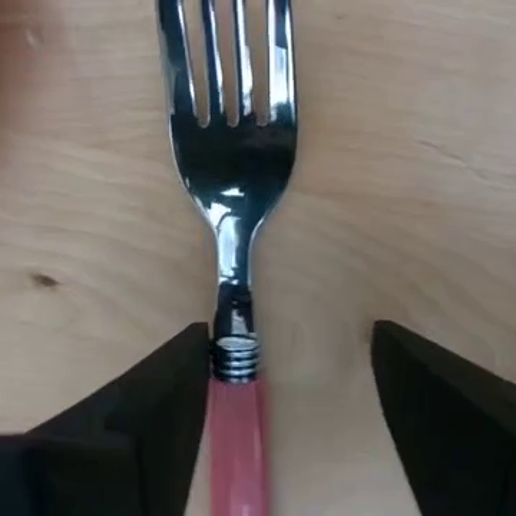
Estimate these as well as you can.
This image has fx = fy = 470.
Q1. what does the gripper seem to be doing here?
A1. lining up to grasp a fork

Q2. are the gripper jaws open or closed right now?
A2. The jaws are open, with a gap between them.

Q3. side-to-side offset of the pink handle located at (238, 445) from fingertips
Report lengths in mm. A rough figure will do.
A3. Left 12 mm

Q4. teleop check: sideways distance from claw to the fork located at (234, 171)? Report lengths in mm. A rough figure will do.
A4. Left 13 mm

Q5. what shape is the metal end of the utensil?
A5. curved head with four long tines

